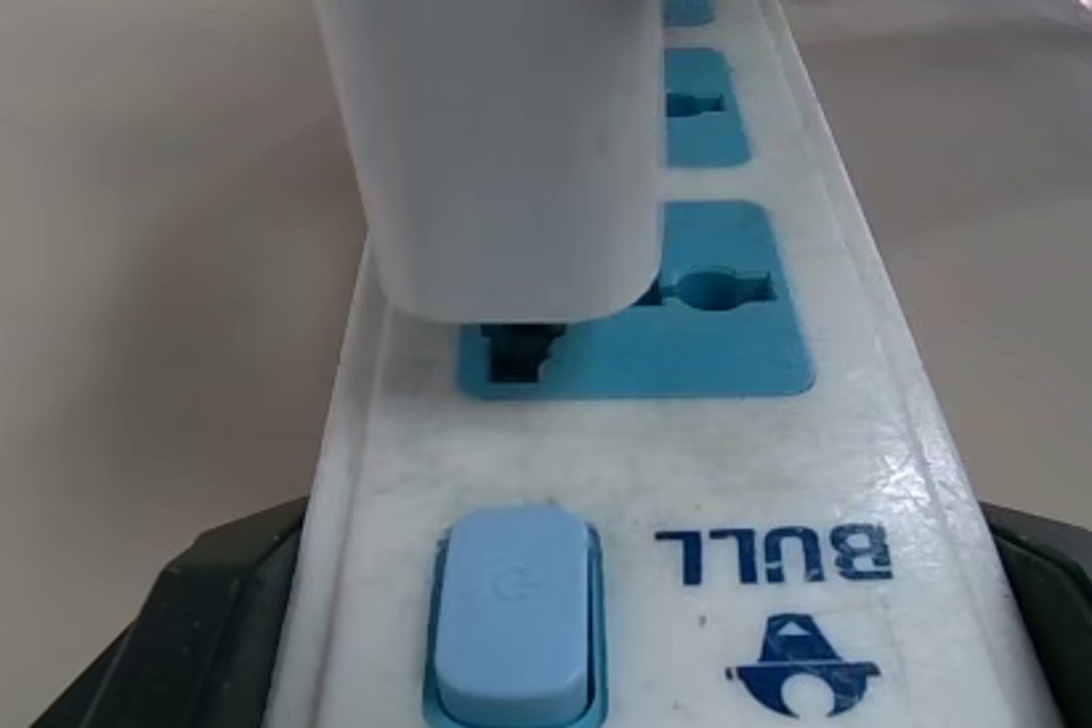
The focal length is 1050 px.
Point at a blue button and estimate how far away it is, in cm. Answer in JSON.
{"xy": [508, 652], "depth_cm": 7.3}
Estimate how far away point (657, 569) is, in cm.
8.2
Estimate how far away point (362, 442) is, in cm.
9.5
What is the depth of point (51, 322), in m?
0.153
